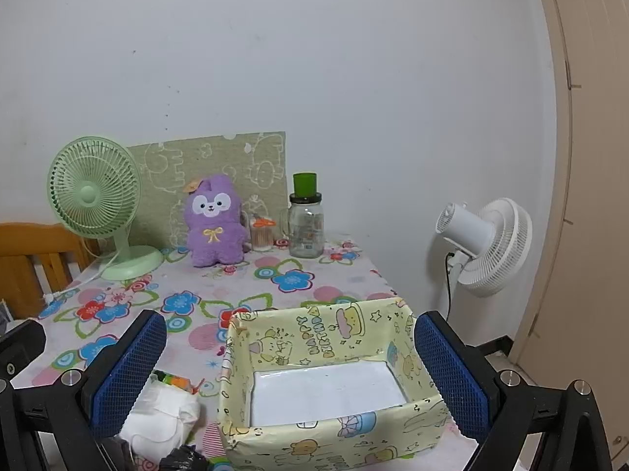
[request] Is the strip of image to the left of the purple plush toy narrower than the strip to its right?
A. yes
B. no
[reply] A.
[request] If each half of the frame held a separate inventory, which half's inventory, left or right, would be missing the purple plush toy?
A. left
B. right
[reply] B.
